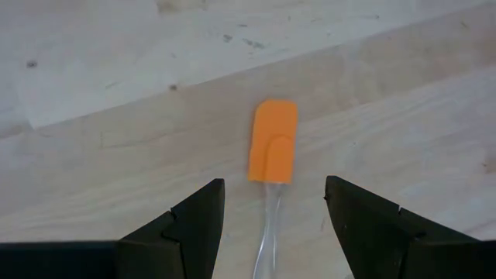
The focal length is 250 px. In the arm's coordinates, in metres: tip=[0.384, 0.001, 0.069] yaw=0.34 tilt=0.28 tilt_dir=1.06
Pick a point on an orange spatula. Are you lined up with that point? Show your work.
Orange spatula: pixel (276, 115)
Going straight down, the gripper lands at: (243, 152)
Gap right in the picture ≈ 0.023 m
Gap up in the picture ≈ 0.027 m
Picture right, in the arm's axes = (cos(yaw), sin(yaw)) = (cos(0.34), sin(0.34)) = (0.943, 0.333)
Picture up, in the arm's axes = (-sin(yaw), cos(yaw)) = (-0.333, 0.943)
Move = gap right × picture right + gap up × picture up = 0.023 × (0.943, 0.333) + 0.027 × (-0.333, 0.943) = (0.013, 0.033) m
New position = tip + move = (0.384, 0.001) + (0.013, 0.033) = (0.397, 0.034) m
Distance to move = √(0.013² + 0.033²) = 0.035 m
Lined up (within 0.02 m)? 0.035 ≥ 0.02, so no
